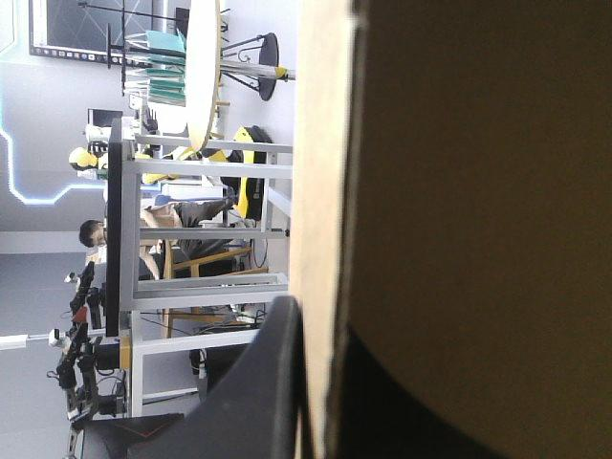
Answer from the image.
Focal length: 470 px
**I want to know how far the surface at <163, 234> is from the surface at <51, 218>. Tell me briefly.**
Around 1.85 metres.

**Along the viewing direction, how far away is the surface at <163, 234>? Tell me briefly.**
Approximately 2.49 metres.

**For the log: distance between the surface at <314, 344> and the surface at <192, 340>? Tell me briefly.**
About 1.81 metres.

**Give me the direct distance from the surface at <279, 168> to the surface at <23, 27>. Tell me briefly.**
It comes to 2.80 metres.

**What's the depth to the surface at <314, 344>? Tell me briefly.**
Somewhere near 0.09 metres.

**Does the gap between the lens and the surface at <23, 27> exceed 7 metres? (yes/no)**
No

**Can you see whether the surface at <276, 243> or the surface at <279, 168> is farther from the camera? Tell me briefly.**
The surface at <276, 243> sits farther back.

